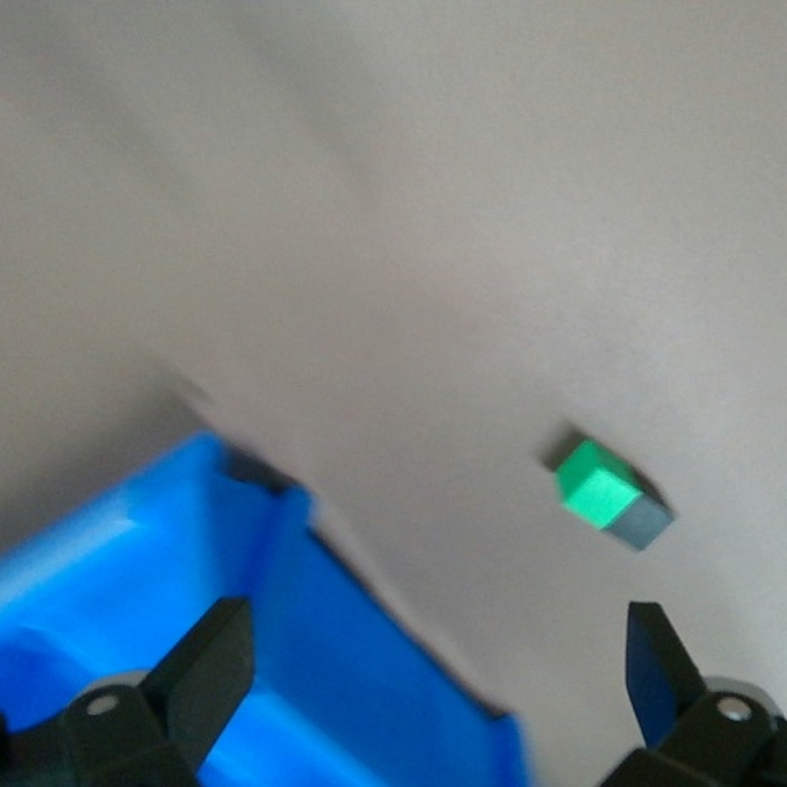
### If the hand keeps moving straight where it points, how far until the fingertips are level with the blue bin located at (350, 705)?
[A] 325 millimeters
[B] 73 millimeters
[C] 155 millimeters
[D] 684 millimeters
C

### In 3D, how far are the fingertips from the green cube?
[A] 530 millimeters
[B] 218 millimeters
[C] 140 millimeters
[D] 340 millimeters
B

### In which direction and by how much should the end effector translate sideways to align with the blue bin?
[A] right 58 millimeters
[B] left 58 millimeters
B

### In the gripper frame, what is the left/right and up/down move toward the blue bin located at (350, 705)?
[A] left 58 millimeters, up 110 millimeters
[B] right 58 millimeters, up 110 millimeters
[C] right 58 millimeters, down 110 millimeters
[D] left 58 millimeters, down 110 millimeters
D

